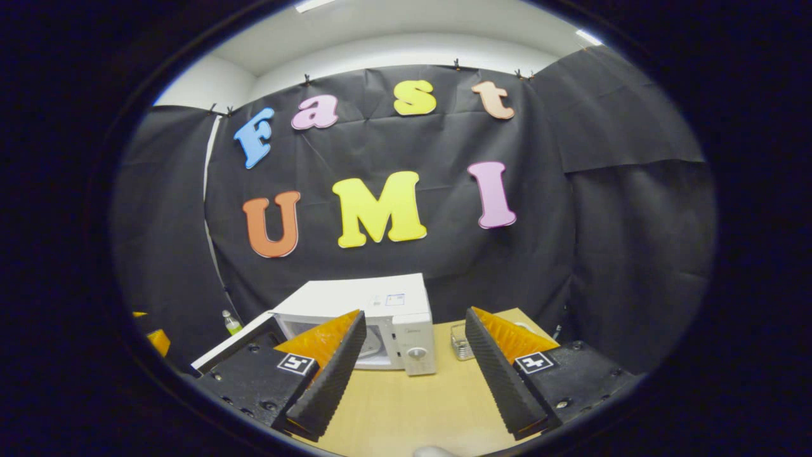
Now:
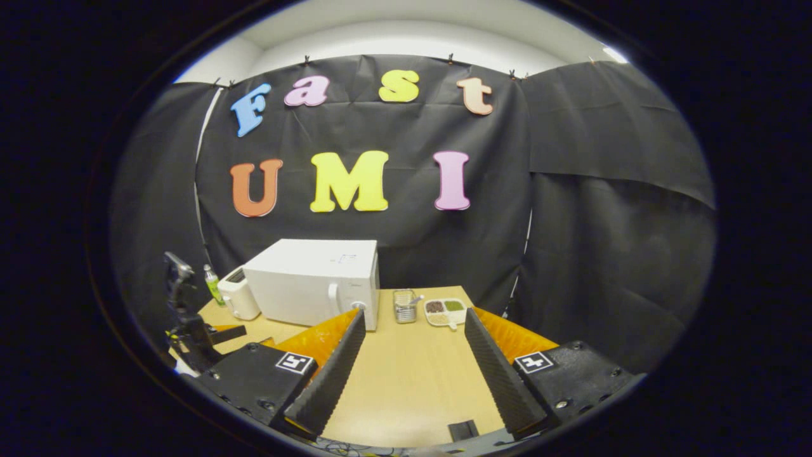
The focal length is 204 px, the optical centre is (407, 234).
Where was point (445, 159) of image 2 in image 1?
[480, 172]
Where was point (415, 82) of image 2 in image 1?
[429, 92]
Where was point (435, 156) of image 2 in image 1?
[469, 169]
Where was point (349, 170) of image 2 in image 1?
[377, 196]
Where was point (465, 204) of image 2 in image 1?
[512, 219]
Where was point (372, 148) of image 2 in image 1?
[398, 168]
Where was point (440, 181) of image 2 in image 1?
[480, 197]
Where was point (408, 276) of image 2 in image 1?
[460, 307]
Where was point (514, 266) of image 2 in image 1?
[566, 277]
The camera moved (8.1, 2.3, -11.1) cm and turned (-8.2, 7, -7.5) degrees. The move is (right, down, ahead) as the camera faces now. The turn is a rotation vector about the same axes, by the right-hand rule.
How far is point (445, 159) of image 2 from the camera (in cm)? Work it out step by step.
In image 1: (480, 172)
Lens distortion: too large to triangulate
Depth ≈ 87.7 cm
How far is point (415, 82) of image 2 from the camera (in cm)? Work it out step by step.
In image 1: (429, 92)
Lens distortion: too large to triangulate
Depth ≈ 74.9 cm
